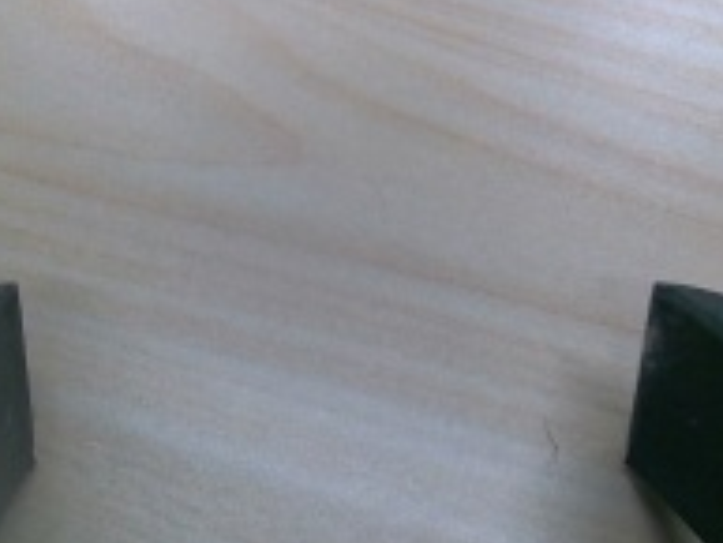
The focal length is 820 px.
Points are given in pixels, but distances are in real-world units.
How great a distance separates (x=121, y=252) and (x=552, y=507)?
0.258 ft

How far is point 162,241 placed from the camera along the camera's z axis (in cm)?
13.6

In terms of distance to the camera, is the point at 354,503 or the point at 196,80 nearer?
the point at 354,503

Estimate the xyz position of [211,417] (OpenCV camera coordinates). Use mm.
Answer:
(-23, 22, 123)

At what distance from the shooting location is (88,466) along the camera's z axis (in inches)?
4.66

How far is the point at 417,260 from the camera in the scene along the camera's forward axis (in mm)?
137

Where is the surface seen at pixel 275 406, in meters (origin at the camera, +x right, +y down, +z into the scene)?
(-0.013, 0.021, 0.124)

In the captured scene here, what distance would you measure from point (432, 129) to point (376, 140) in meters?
0.010

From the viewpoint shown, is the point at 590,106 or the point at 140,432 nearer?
the point at 140,432

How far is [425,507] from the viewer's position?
0.389ft

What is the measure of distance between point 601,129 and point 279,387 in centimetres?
7.4

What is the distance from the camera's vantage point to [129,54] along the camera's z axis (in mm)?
154

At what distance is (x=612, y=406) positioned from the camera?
12.7 centimetres

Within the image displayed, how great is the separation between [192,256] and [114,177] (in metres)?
0.022

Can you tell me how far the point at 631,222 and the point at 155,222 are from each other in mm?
80

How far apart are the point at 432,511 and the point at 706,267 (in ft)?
0.198

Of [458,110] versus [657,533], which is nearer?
[657,533]

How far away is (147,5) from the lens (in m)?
0.160

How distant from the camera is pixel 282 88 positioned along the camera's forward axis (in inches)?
5.98

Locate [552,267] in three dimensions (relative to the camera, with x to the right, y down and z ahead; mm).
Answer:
(30, -1, 137)

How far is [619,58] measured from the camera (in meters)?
0.158
